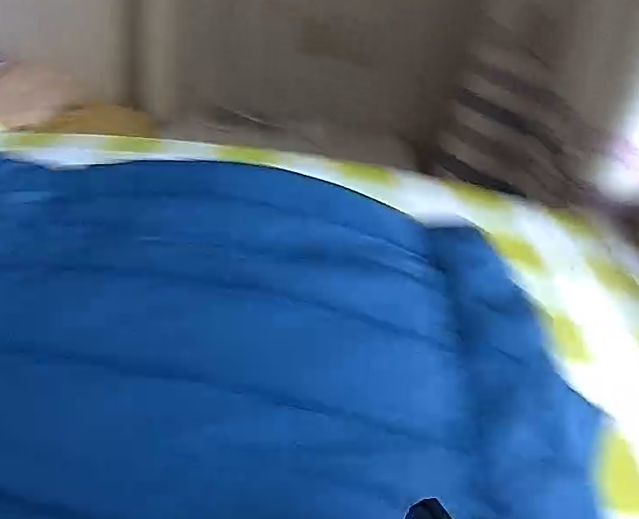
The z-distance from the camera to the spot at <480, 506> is 16 centimeters.
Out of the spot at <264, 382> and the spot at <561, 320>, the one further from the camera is the spot at <561, 320>.
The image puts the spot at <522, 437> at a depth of 19 centimeters.
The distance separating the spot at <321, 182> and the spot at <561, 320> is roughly 21 centimeters.
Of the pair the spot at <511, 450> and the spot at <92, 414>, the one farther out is the spot at <511, 450>.
